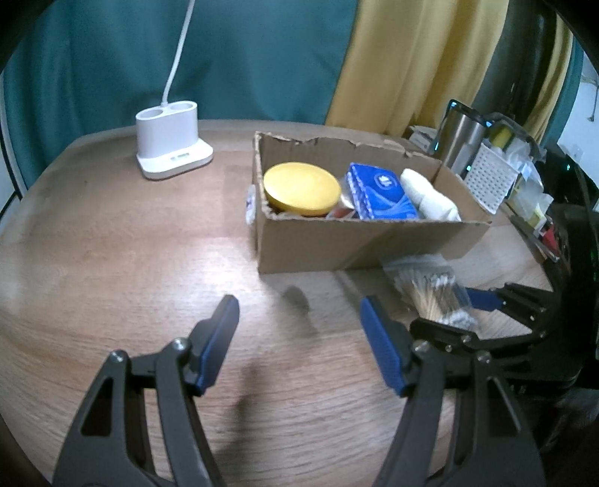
Question: how far between point column 423, row 299 and point column 331, row 306
A: 11.9 cm
B: 7.4 cm
C: 4.6 cm
Answer: B

Question: Tell me the distance from the camera to point column 156, row 291.
A: 9.4 cm
B: 14.9 cm
Answer: B

Question: I need to know: is point column 164, row 386 nearer the camera than point column 423, row 299 is?
A: No
B: Yes
Answer: B

Question: What is the direct line distance between point column 288, row 151 and point column 284, row 197?
A: 9.9 cm
B: 24.7 cm
C: 6.3 cm
D: 15.7 cm
Answer: A

Question: how about point column 331, row 306, is it farther than 11 cm from the camera
A: No
B: Yes
Answer: B

Question: How much distance separates the camera from point column 284, row 197?
A: 5.3 cm
B: 14.5 cm
C: 8.7 cm
Answer: B

Question: Estimate the real-world distance between point column 164, row 386 and point column 264, row 210.
A: 15.6 cm
B: 10.5 cm
Answer: B

